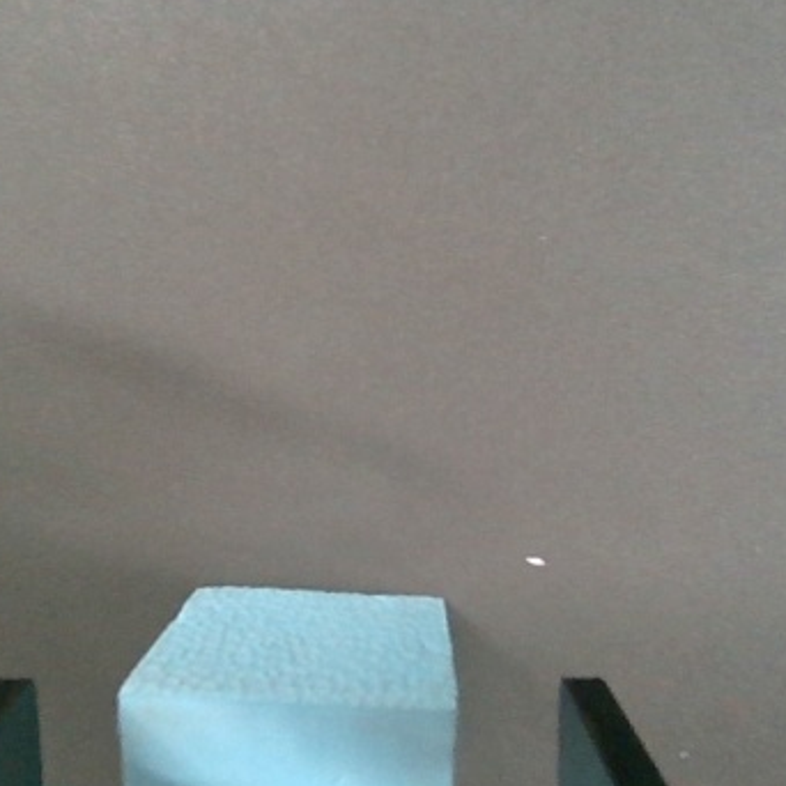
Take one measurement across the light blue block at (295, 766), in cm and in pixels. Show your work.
True span: about 5.7 cm
Edges: (125, 766), (451, 766)
Span in pixels = 451 - 125 = 326 px
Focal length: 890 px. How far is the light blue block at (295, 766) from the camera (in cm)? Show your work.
Distance from the camera = focal length * true span / span in pixels = 890 * 5.7 / 326 = 15.6 cm
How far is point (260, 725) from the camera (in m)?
0.151
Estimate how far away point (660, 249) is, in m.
0.197
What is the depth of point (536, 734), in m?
0.214
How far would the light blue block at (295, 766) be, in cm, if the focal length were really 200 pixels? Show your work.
Distance from the camera = focal length * true span / span in pixels = 200 * 5.7 / 326 = 3.5 cm
